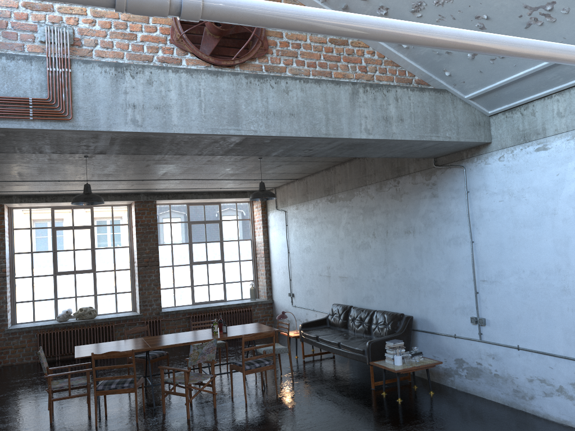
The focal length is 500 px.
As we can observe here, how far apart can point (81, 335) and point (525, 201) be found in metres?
10.1

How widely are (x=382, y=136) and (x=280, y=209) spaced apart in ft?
24.6

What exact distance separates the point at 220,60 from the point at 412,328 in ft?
16.8

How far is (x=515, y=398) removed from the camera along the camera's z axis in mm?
6326

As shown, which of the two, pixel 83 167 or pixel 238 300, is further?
pixel 238 300

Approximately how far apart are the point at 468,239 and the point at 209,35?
4380 mm

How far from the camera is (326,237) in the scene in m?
10.9

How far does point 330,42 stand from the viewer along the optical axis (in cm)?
580

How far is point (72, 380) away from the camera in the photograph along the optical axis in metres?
7.50

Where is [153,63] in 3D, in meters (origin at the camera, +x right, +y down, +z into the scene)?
(-1.34, -1.52, 4.97)

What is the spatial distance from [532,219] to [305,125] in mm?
2989

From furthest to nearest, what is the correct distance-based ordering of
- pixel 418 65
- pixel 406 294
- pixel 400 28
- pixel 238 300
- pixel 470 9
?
pixel 238 300, pixel 406 294, pixel 418 65, pixel 470 9, pixel 400 28

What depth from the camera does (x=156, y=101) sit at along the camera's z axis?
4.84 m

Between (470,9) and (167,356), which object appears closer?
(470,9)

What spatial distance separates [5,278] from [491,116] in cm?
1076

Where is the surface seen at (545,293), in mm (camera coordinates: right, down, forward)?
(3038, 922, 5864)

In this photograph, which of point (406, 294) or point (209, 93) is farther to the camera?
point (406, 294)

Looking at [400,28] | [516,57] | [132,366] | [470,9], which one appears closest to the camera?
[400,28]

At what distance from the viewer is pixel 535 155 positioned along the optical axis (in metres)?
5.92

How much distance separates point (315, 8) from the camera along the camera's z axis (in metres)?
1.93

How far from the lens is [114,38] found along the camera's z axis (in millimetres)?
4838

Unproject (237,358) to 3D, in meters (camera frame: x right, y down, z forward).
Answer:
(-1.05, 3.00, 10.45)

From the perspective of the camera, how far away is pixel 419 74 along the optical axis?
6.20 meters
